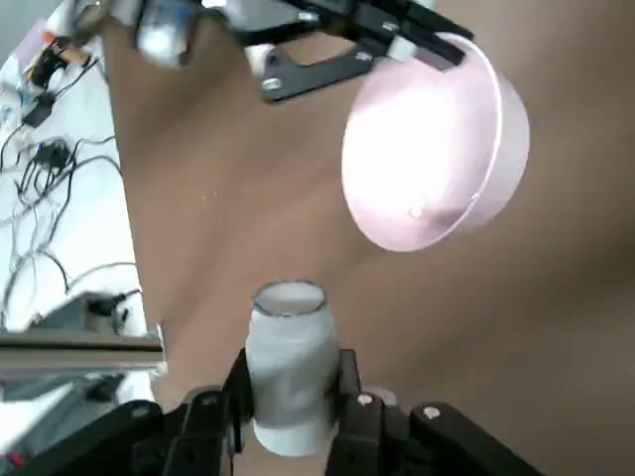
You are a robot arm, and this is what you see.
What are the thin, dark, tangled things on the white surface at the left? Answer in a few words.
Cables or wires

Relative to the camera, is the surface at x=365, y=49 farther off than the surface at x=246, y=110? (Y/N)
N

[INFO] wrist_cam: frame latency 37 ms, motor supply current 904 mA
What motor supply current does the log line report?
The log line reports a motor supply current of 904 mA.

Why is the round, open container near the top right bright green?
It isn't bright green; it is pale pink.

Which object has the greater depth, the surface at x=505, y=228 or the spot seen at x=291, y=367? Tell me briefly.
The surface at x=505, y=228 is the more distant one.

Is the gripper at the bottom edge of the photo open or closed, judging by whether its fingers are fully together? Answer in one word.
Open

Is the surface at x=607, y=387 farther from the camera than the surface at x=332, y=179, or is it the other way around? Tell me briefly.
That would be the surface at x=332, y=179.

